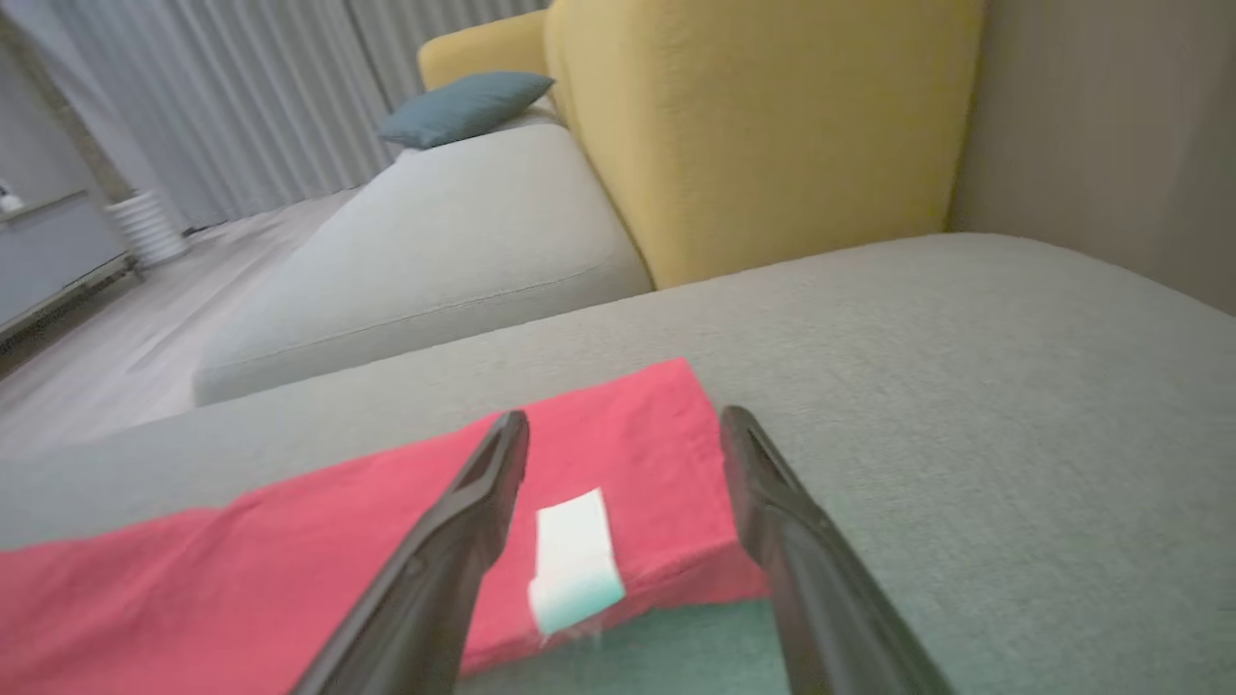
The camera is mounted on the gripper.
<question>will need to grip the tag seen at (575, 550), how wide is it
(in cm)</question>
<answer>2.6 centimetres or so.</answer>
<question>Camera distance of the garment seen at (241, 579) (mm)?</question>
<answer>The garment seen at (241, 579) sits about 177 millimetres away.</answer>
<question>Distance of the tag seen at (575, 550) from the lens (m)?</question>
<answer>0.160 metres from the camera.</answer>
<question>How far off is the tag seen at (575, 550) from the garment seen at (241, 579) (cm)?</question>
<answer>Close to 13.2 centimetres.</answer>
